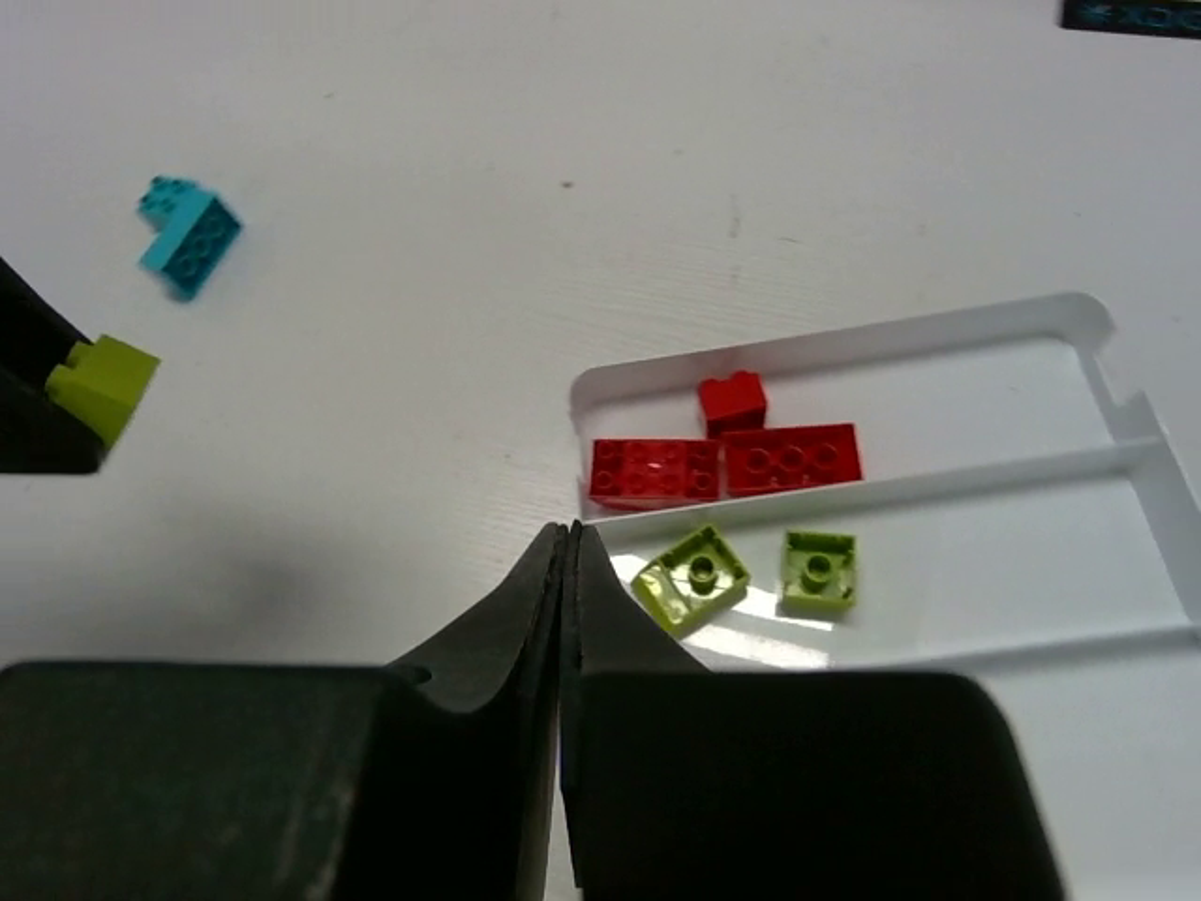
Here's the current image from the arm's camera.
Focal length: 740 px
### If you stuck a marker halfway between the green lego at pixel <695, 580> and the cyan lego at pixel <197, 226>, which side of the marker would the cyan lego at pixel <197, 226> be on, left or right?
left

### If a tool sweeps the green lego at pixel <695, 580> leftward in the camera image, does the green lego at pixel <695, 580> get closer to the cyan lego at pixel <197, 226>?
yes

